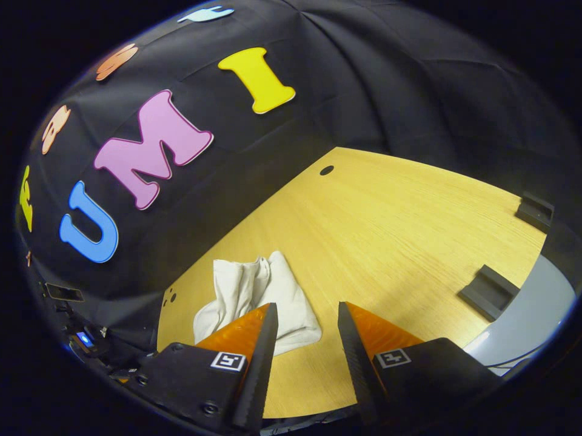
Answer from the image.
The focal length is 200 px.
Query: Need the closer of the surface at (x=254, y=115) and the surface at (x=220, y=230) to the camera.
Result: Should be the surface at (x=254, y=115).
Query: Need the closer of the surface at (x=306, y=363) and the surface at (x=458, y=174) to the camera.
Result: Should be the surface at (x=306, y=363).
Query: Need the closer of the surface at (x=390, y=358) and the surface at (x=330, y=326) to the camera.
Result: Should be the surface at (x=390, y=358).
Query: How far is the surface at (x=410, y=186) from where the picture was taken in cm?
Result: The depth is 37.3 cm.
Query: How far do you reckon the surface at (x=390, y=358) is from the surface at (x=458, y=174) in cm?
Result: Somewhere around 43.4 cm.
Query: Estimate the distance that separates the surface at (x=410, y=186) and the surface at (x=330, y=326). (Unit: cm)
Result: They're about 36.3 cm apart.
